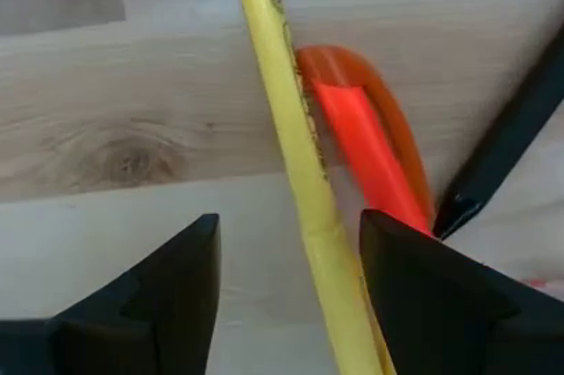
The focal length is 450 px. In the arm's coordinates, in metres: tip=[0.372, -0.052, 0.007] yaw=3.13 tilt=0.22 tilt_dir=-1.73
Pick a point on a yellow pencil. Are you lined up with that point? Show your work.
Yellow pencil: at (296, 149)
Spot straight below the gripper: (282, 217)
Offset right in the picture ≈ 0.003 m
Offset up in the picture ≈ 0.019 m
Picture right, in the arm's axes = (cos(yaw), sin(yaw)) = (cos(3.13), sin(3.13)) = (-1.000, 0.012)
Picture up, in the arm's axes = (-sin(yaw), cos(yaw)) = (-0.012, -1.000)
Move = offset right * picture right + offset up * picture up = 0.003 * (-1.000, 0.012) + 0.019 * (-0.012, -1.000) = (-0.003, -0.019) m
Goal = tip + move = (0.372, -0.052) + (-0.003, -0.019) = (0.369, -0.071) m
Length of the move = sqrt((-0.003)^2 + (-0.019)^2) = 0.019 m
Lined up (within 0.02 m)? 0.019 < 0.02, so yes
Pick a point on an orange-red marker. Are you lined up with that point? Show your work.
Orange-red marker: at (360, 140)
Spot straight below the gripper: (282, 217)
Offset right in the picture ≈ 0.019 m
Offset up in the picture ≈ 0.021 m
Picture right, in the arm's axes = (cos(yaw), sin(yaw)) = (cos(3.13), sin(3.13)) = (-1.000, 0.012)
Picture up, in the arm's axes = (-sin(yaw), cos(yaw)) = (-0.012, -1.000)
Move = offset right * picture right + offset up * picture up = 0.019 * (-1.000, 0.012) + 0.021 * (-0.012, -1.000) = (-0.019, -0.021) m
Goal = tip + move = (0.372, -0.052) + (-0.019, -0.021) = (0.353, -0.073) m
Length of the move = sqrt((-0.019)^2 + (-0.021)^2) = 0.028 m
Lined up (within 0.02 m)? 0.028 >= 0.02, so no
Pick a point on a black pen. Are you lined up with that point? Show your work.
Black pen: at (554, 86)
Spot straight below the gripper: (282, 217)
Offset right in the picture ≈ 0.069 m
Offset up in the picture ≈ 0.035 m
Picture right, in the arm's axes = (cos(yaw), sin(yaw)) = (cos(3.13), sin(3.13)) = (-1.000, 0.012)
Picture up, in the arm's axes = (-sin(yaw), cos(yaw)) = (-0.012, -1.000)
Move = offset right * picture right + offset up * picture up = 0.069 * (-1.000, 0.012) + 0.035 * (-0.012, -1.000) = (-0.069, -0.034) m
Goal = tip + move = (0.372, -0.052) + (-0.069, -0.034) = (0.303, -0.086) m
Length of the move = sqrt((-0.069)^2 + (-0.034)^2) = 0.077 m
Lined up (within 0.02 m)? 0.077 >= 0.02, so no
